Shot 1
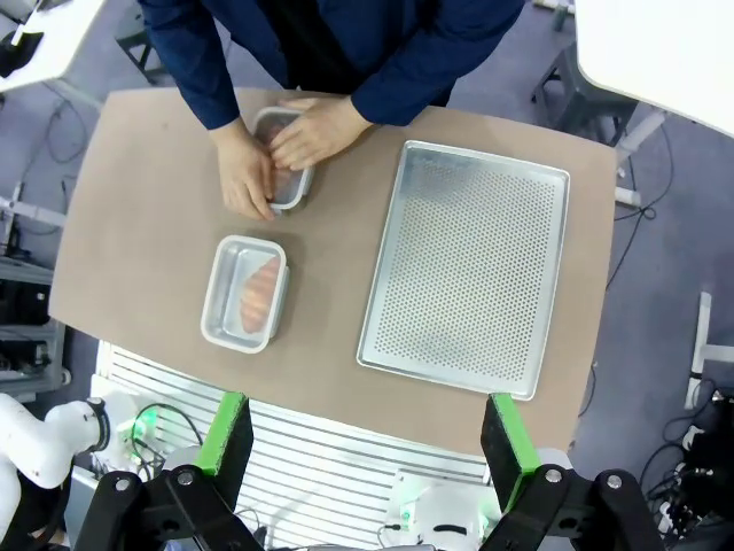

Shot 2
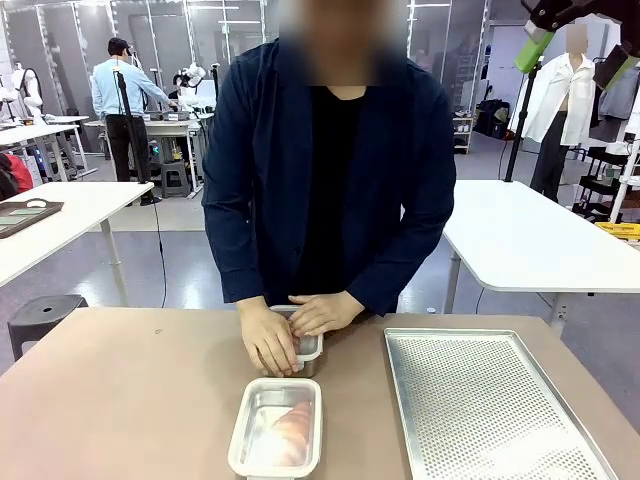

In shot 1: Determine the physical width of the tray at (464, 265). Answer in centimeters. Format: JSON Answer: {"value_cm": 31.0}
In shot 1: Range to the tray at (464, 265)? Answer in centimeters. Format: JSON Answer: {"value_cm": 69.3}
